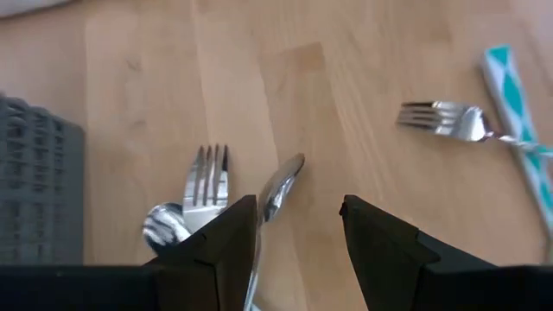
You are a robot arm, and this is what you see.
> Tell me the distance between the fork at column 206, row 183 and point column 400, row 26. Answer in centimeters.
18.1 centimeters
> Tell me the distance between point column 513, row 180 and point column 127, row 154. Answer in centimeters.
26.5 centimeters
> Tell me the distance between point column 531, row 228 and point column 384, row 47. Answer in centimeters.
15.0 centimeters
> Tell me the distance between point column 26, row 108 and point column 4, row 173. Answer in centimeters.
4.3 centimeters
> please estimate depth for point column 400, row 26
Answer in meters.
0.204 meters
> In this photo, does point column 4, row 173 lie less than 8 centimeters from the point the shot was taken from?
No
